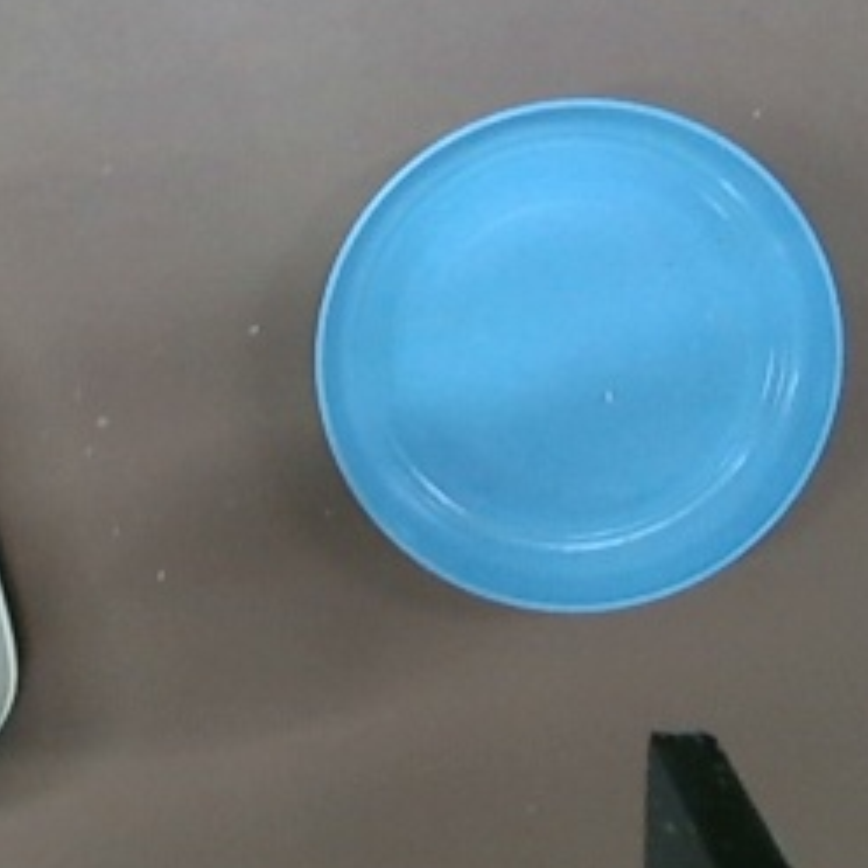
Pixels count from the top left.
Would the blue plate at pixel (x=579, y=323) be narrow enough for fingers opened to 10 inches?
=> Yes
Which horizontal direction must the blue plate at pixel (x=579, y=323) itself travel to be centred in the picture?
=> Left
